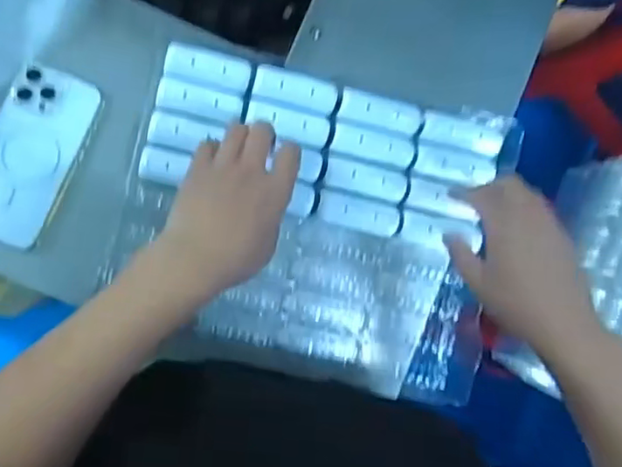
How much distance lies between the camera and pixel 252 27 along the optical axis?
0.638 m

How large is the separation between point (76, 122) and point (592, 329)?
0.446 meters

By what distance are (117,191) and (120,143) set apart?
0.045m

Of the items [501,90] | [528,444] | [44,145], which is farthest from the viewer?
[528,444]

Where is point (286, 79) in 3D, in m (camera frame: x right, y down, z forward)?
(-0.022, -0.140, 0.535)

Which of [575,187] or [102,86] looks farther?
[575,187]

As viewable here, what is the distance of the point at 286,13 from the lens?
0.671 meters

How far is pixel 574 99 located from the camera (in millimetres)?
1508

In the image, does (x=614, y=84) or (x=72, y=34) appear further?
(x=614, y=84)

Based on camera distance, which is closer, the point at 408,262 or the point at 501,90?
the point at 408,262

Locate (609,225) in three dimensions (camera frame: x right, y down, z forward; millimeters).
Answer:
(450, -16, 986)

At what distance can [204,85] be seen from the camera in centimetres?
51.8

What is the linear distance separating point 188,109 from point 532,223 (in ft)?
0.965

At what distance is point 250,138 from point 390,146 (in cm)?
15.6

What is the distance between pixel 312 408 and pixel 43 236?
29.7 cm

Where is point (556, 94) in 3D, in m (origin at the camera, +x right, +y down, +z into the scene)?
(0.581, -0.336, 1.510)

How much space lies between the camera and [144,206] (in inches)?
20.20

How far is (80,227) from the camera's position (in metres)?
0.537

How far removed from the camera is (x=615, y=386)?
1.391 ft

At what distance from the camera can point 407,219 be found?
0.573m

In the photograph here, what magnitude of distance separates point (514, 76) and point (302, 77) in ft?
0.813

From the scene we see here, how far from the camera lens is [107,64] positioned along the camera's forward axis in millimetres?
532

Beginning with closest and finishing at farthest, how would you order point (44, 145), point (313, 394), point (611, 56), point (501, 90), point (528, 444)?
point (44, 145) < point (313, 394) < point (501, 90) < point (528, 444) < point (611, 56)
